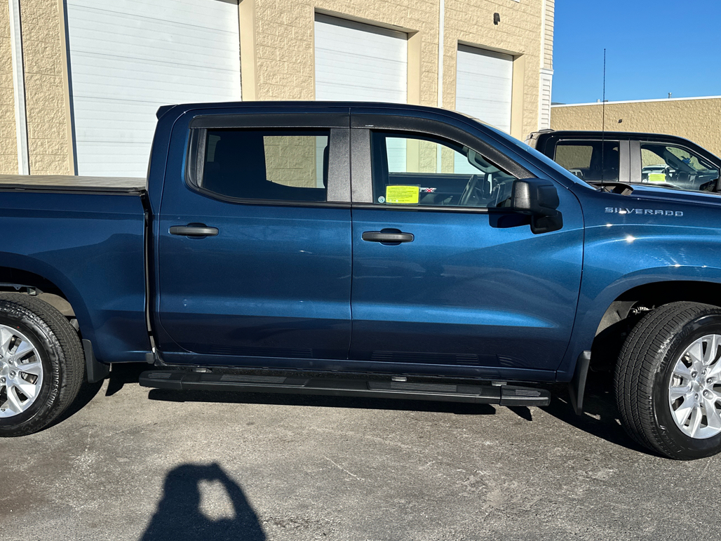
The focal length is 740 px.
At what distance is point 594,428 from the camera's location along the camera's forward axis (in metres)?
4.63

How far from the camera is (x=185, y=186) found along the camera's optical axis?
4.21 meters

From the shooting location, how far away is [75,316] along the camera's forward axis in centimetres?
440

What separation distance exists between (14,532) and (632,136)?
26.4ft

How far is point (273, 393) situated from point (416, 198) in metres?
1.63

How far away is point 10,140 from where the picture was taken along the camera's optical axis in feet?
31.1

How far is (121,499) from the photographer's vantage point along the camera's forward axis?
11.7 ft

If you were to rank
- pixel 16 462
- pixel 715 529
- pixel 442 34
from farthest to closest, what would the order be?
pixel 442 34, pixel 16 462, pixel 715 529

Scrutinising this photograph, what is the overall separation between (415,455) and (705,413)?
5.20ft

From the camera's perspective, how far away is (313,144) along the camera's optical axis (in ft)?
14.1

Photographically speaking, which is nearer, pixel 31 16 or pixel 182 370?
pixel 182 370

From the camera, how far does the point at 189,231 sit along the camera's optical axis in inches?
162

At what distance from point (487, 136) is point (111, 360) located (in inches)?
101

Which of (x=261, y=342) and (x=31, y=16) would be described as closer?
(x=261, y=342)

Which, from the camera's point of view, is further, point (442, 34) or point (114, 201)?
point (442, 34)

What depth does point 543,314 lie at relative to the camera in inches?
158

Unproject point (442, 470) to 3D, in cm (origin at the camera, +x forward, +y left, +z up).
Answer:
(394, -44, -107)

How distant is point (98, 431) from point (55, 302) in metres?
0.83

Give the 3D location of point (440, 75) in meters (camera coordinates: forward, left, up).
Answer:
(16.78, -1.81, 4.41)

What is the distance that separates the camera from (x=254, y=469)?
12.8 feet

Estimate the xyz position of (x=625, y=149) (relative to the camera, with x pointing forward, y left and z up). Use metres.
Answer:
(9.10, -3.21, 1.47)

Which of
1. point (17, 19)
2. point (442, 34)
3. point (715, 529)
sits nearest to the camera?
point (715, 529)

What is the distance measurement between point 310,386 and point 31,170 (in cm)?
717
